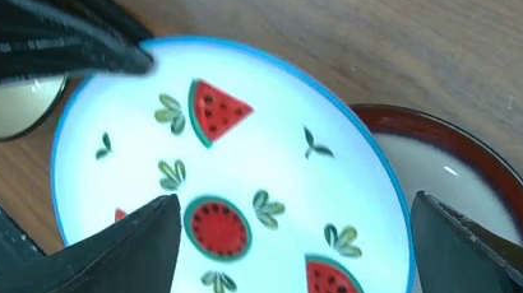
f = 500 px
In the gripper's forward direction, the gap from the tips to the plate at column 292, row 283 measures 3.0 cm.
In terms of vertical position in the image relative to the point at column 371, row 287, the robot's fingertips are further up.
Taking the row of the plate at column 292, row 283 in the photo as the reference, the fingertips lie above it.
